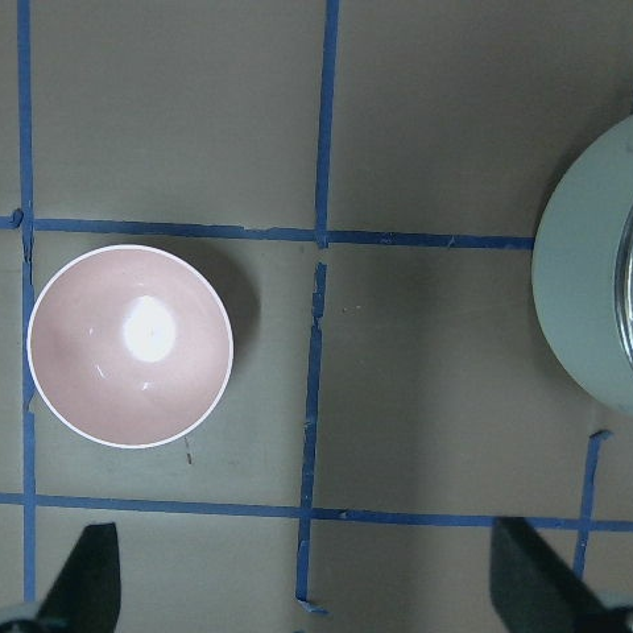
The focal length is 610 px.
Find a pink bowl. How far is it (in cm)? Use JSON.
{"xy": [131, 348], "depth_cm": 50.7}
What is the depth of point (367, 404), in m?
0.514
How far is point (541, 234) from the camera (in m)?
0.468
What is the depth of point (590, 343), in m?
0.411
